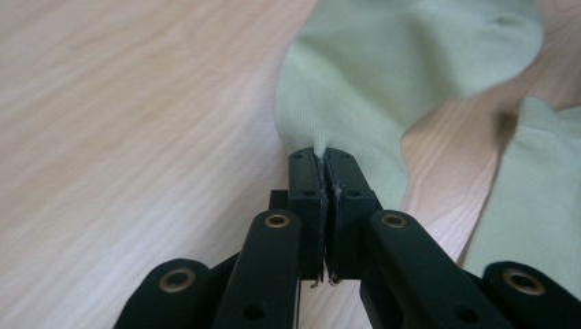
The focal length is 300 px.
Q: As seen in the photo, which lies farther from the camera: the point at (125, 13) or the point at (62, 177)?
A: The point at (125, 13)
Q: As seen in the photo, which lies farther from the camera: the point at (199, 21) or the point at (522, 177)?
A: The point at (199, 21)
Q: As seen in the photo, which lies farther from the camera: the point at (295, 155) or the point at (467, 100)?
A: The point at (467, 100)
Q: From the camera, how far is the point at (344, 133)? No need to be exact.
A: Approx. 14 cm
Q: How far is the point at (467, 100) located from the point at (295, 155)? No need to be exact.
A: Approx. 13 cm
